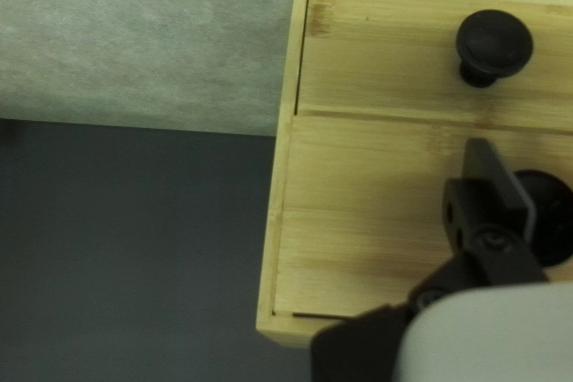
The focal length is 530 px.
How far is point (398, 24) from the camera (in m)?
0.24
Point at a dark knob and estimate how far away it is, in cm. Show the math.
Pixel: (493, 39)
Endpoints: (458, 52), (532, 41)
Span in the image = sqrt((532 - 458)^2 + (52 - 41)^2) = 75 px
Physical span: about 2.9 cm
Distance = focal length * physical span / span in the image = 530 * 2.9 / 75 = 20.5 cm
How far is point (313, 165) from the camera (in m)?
0.20
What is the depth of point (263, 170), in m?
0.47
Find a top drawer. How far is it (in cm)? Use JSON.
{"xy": [380, 60], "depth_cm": 23.4}
